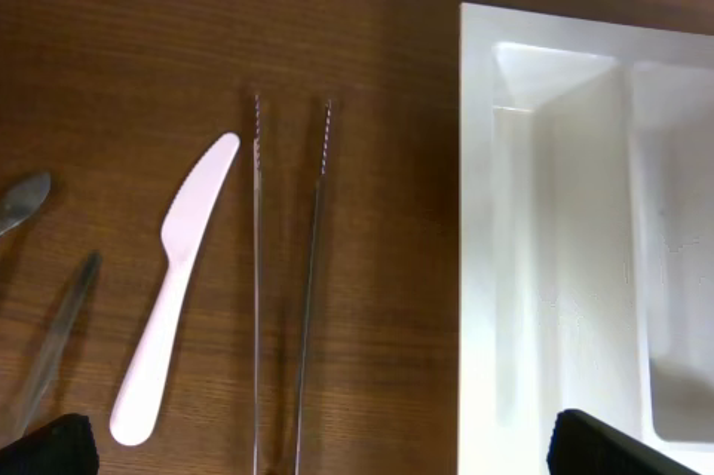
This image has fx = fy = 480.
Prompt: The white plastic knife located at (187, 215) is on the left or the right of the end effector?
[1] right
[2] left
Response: [2] left

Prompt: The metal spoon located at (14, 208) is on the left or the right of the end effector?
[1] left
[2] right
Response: [1] left

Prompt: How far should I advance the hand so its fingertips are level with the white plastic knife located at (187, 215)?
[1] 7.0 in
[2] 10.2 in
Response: [1] 7.0 in

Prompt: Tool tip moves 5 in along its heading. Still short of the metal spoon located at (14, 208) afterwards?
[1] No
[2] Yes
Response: [2] Yes

